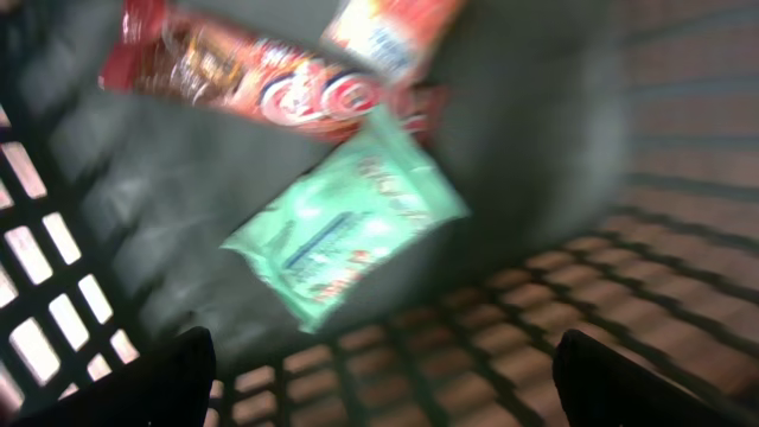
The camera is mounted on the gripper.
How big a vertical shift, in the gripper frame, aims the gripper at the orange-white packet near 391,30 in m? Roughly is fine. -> Should be 0.07 meters up.
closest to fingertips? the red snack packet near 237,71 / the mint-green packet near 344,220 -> Closest is the mint-green packet.
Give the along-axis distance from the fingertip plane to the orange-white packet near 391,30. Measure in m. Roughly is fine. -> 0.17 meters ahead.
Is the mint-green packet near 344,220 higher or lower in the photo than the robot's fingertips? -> The mint-green packet near 344,220 is higher in the photo.
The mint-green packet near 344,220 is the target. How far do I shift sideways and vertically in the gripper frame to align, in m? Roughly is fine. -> You'd move 0.02 meters left and 0.03 meters down.
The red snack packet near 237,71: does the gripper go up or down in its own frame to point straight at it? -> It's up in the gripper's frame.
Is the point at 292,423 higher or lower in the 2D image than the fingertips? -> The point at 292,423 is lower in the 2D image.
